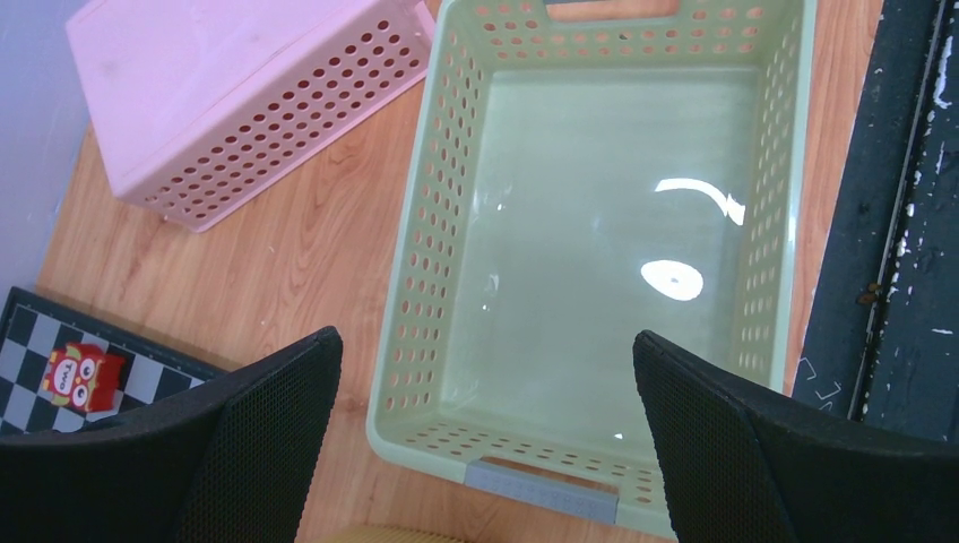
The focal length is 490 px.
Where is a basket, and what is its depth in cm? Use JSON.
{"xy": [601, 208], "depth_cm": 34.1}
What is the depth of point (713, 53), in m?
0.318
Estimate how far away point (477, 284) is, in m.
0.362
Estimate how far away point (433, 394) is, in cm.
35.0
